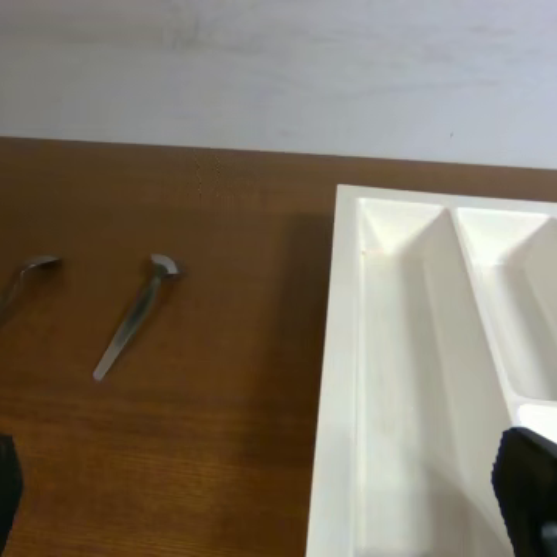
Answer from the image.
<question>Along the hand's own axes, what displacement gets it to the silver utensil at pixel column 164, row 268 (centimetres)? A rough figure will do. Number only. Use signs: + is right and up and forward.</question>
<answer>(-8, -10, 30)</answer>
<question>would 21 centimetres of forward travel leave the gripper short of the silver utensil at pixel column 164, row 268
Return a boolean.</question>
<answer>True</answer>
